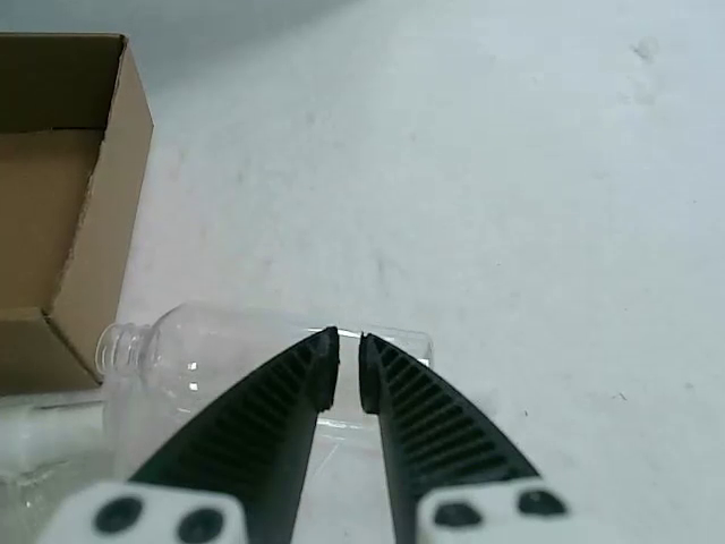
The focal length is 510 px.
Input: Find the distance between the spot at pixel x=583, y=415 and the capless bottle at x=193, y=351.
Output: 6.6 in.
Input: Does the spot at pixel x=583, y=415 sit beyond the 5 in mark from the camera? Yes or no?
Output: Yes.
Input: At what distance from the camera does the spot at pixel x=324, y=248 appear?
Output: 10.4 in.
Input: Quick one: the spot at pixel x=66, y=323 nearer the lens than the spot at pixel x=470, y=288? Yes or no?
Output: Yes.
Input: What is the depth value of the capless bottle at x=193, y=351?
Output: 8.6 in.
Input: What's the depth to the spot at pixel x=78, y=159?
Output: 10.9 in.
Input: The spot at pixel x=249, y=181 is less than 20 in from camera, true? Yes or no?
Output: Yes.
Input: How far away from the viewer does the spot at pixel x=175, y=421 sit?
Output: 7.8 in.
